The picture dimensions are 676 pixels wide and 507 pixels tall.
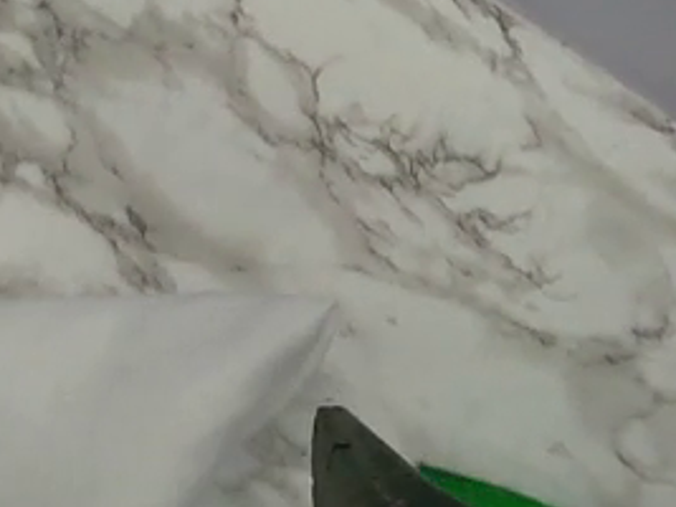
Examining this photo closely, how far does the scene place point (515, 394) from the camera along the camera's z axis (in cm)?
44.9

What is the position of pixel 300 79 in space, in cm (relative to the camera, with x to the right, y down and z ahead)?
(-1.9, -8.1, 47.5)

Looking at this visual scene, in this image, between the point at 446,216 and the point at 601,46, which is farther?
the point at 601,46

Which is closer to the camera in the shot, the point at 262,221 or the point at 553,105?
the point at 262,221

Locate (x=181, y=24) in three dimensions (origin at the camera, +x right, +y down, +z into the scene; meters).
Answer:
(-0.075, -0.109, 0.471)

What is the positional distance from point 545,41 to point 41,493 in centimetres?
32.1

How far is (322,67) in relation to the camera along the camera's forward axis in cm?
47.9

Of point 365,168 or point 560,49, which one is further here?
point 560,49

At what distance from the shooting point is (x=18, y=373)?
0.38 metres

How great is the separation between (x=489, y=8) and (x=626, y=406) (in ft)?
0.66

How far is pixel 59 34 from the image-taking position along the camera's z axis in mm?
456

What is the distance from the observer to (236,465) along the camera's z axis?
0.41 m

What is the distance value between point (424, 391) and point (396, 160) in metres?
0.11

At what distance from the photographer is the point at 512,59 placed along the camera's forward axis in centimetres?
50.2

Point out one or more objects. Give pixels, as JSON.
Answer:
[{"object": "cloth", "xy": [130, 422]}]

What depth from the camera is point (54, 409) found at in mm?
372

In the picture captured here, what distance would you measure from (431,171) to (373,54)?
64mm

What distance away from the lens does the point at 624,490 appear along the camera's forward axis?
446mm
